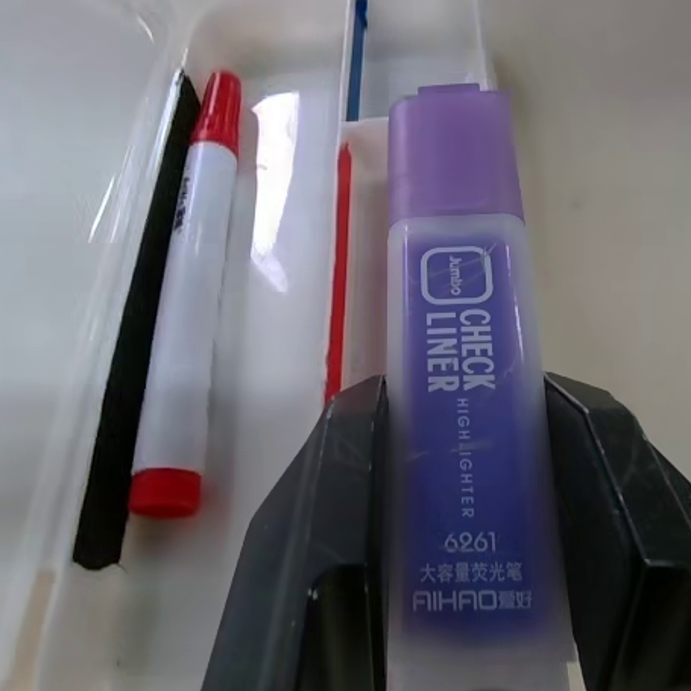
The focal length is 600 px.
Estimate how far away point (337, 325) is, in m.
0.135
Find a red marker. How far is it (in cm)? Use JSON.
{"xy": [187, 287], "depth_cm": 14.3}
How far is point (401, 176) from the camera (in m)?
0.107
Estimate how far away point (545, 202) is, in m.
0.148
